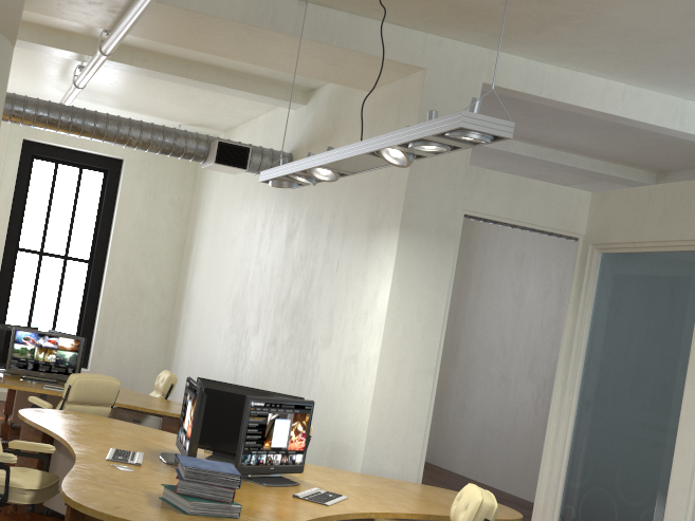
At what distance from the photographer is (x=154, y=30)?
26.5 feet

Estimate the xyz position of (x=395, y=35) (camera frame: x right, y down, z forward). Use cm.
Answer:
(37, -189, 824)

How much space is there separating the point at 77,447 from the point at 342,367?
10.7ft

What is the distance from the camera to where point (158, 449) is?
258 inches

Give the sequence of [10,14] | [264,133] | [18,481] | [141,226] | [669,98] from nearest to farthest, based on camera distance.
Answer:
[18,481] → [10,14] → [669,98] → [264,133] → [141,226]

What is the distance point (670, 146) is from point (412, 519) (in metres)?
6.38

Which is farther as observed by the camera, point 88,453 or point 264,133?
point 264,133

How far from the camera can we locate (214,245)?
13.1 m

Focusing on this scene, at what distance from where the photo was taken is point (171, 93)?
38.1ft

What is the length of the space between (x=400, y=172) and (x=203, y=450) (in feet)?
9.92

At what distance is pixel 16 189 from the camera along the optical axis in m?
13.6

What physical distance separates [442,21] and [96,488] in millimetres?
4993

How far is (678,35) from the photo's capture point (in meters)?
7.85

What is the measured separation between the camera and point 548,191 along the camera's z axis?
29.0 feet

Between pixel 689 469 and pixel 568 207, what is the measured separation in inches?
99.5

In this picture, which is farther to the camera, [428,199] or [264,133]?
[264,133]

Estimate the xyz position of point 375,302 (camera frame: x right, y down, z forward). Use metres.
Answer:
(0.22, 0.37, 8.39)

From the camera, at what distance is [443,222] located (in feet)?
27.6

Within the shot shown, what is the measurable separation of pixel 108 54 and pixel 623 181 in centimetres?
700

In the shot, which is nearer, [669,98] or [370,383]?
[370,383]

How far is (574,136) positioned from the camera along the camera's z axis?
1138 cm

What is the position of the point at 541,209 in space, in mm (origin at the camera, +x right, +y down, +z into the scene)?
(1644, -438, 8814)

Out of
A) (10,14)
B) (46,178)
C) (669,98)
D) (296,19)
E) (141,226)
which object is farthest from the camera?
(46,178)
